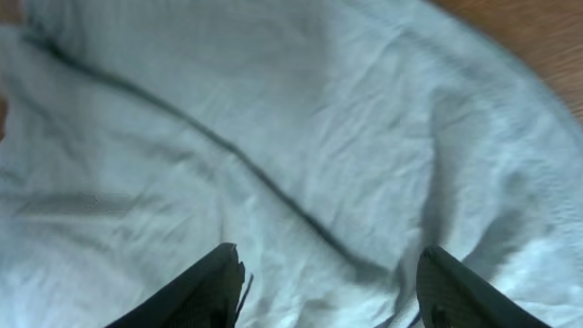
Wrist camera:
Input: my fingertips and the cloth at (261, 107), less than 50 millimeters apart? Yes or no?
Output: no
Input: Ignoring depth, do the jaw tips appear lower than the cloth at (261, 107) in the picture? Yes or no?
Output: yes
